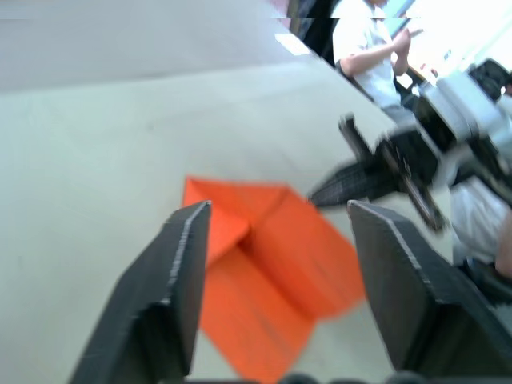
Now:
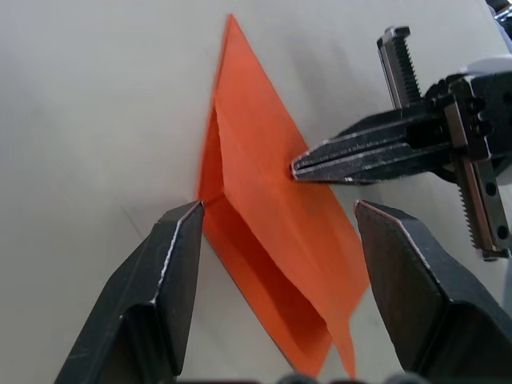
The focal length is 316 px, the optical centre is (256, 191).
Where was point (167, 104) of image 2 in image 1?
[151, 219]
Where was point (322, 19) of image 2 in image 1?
[250, 149]
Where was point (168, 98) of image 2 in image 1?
[151, 216]
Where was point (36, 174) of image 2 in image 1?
[80, 268]
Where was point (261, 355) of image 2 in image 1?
[230, 368]
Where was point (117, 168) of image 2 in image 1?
[124, 259]
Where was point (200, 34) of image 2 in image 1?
[167, 176]
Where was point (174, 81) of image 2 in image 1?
[154, 205]
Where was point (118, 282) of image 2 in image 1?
on the gripper
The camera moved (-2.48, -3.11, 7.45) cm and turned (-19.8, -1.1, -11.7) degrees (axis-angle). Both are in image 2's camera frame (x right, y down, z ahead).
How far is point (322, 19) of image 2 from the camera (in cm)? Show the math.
Match in image 1: (250, 149)
Lens distortion: small
With the camera's turn undone = (250, 149) rotated by (19.8, 1.1, 11.7) degrees = (277, 28)
Shift in x = 277 - 322 = -45 px
Pixels from centre = 277 - 256 = 21 px
Depth = (focal length · move right - pixels from centre · move ahead) / shift = (316 · (-2.48) - 21 · 7.45) / (-45) = (-783.68 - 156.45) / (-45) = -940.13 / (-45) = 20.9 cm
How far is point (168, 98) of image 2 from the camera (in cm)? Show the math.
Match in image 1: (151, 216)
Lens distortion: small
With the camera's turn undone = (151, 216) rotated by (19.8, 1.1, 11.7) degrees = (162, 83)
Shift in y = 83 - 98 = -15 px
Pixels from centre = 83 - 191 = -108 px
Depth = (focal length · move down - pixels from centre · move ahead) / shift = (316 · (-3.11) - (-108) · 7.45) / (-15) = (-982.76 - (-804.6)) / (-15) = -178.16 / (-15) = 11.9 cm
